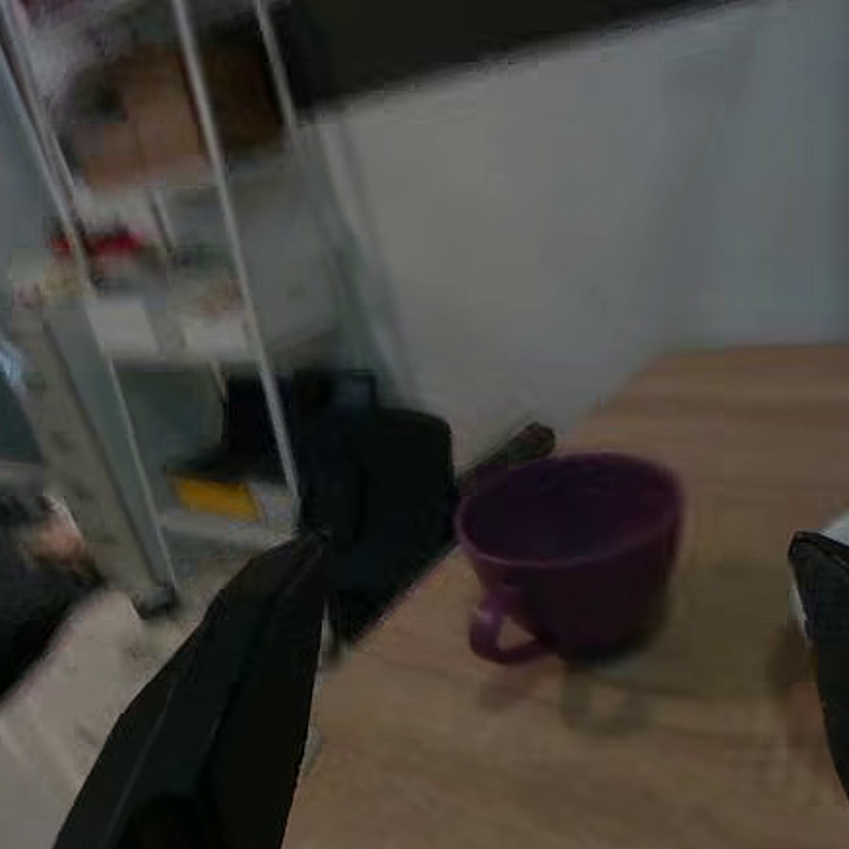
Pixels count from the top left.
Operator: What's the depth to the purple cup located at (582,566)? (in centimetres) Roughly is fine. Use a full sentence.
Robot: The depth of the purple cup located at (582,566) is 28 cm.
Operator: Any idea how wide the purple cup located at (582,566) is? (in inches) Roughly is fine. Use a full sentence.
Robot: The physical width of the purple cup located at (582,566) comes out to 3 in.
